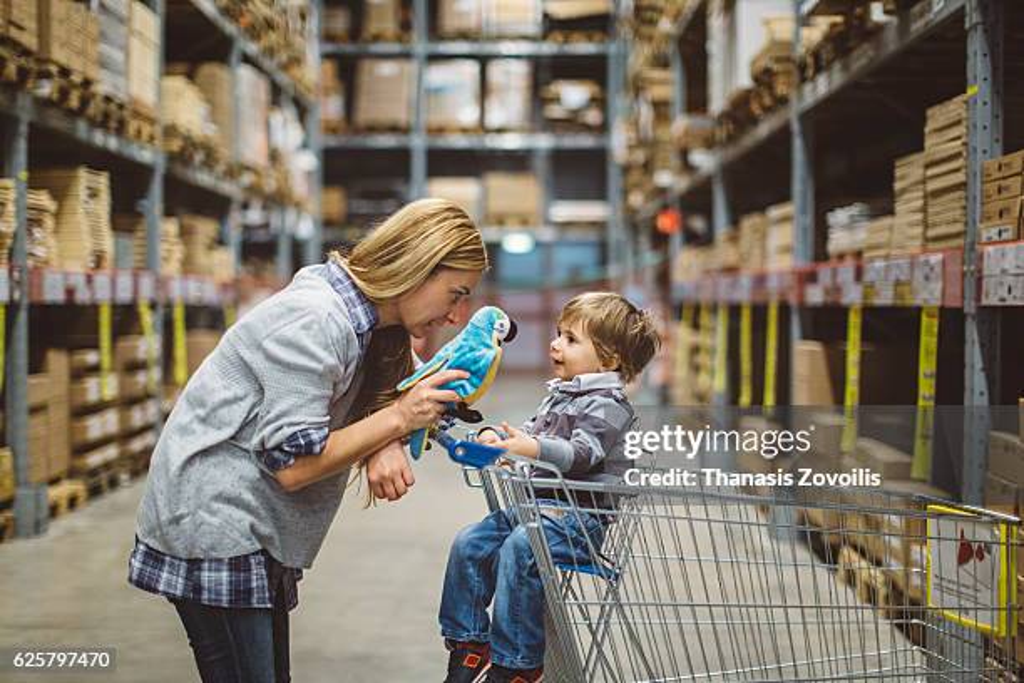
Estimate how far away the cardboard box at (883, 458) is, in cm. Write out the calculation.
Edges: (855, 448), (910, 472)
Physical size ~ 20.5 cm
Size in pixels = sqrt((910 - 855)**2 + (472 - 448)**2) = 60 px
Focal length ~ 1150 px
Distance from the camera = focal length * physical size / size in pixels = 1150 * 20.5 / 60 = 392.9 cm
